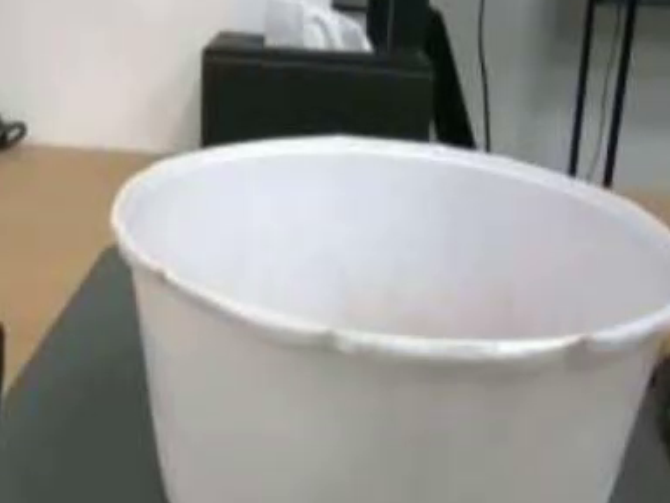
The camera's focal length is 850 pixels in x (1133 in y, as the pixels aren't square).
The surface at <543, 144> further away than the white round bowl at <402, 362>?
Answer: Yes.
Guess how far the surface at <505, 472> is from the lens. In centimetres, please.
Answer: Roughly 28.1 cm from the viewpoint.
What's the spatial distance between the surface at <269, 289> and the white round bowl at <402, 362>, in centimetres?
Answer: I'd say 18.7 cm.
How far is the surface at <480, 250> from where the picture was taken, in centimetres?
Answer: It's 43.9 cm away.
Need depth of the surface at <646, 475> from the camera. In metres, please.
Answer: The depth is 0.404 m.
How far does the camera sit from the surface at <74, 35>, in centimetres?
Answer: Depth: 86.1 cm.
